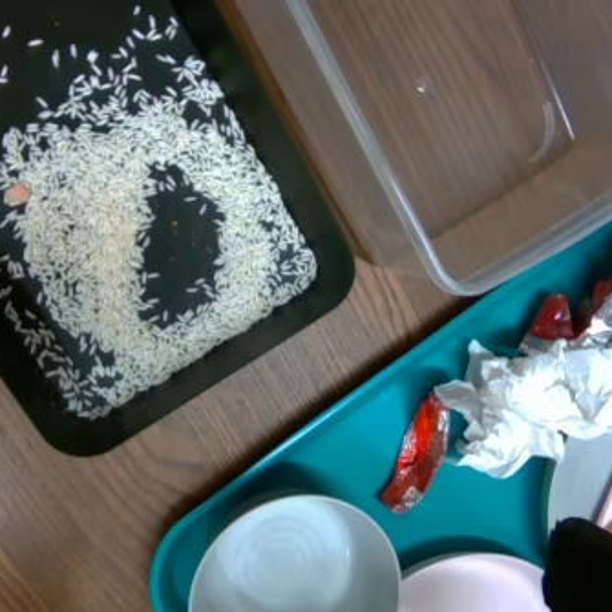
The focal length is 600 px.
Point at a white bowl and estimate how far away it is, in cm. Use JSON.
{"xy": [295, 585], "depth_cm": 37.2}
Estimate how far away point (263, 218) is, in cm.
34.5
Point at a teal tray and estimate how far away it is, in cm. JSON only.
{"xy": [477, 514], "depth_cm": 39.6}
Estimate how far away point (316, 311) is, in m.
0.354
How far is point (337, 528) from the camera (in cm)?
36.9
